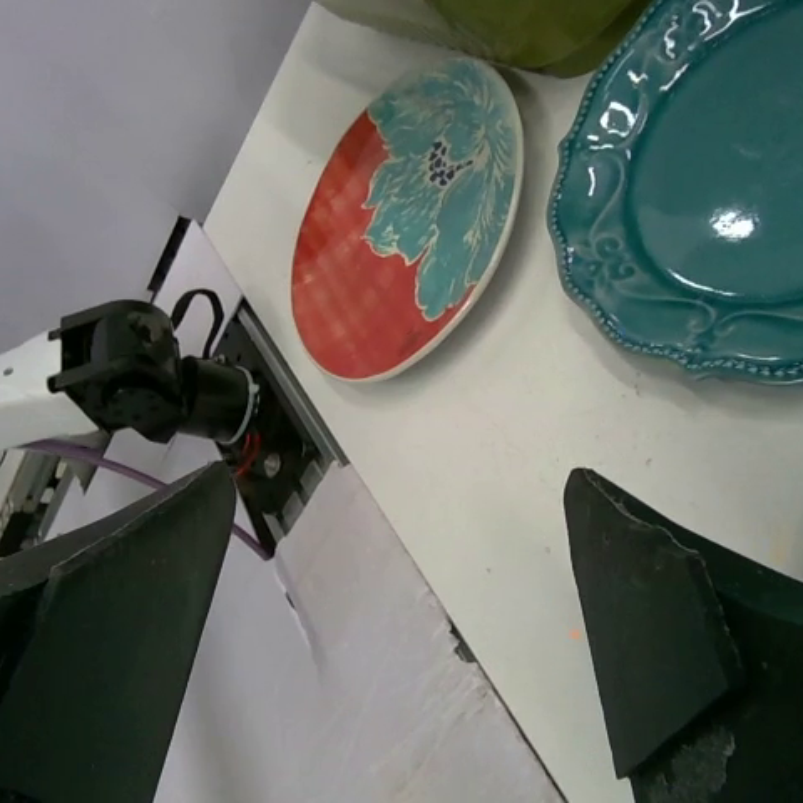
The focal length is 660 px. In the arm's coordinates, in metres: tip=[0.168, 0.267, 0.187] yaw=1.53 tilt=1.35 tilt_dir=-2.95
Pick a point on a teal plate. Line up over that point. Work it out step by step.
Teal plate: pixel (753, 213)
Going straight down, the gripper lands at: (707, 560)
Error right in the picture ≈ 0.044 m
Error up in the picture ≈ 0.137 m
Picture right, in the arm's axes = (cos(yaw), sin(yaw)) = (cos(1.53), sin(1.53)) = (0.041, 0.999)
Picture up, in the arm's axes = (-sin(yaw), cos(yaw)) = (-0.999, 0.041)
Move = error right × picture right + error up × picture up = 0.044 × (0.041, 0.999) + 0.137 × (-0.999, 0.041) = (-0.135, 0.050) m
New position = tip + move = (0.168, 0.267) + (-0.135, 0.050) = (0.033, 0.317) m
Length of the move = √((-0.135)² + 0.050²) = 0.144 m
Lined up already (within 0.02 m)? 0.144 ≥ 0.02, so no
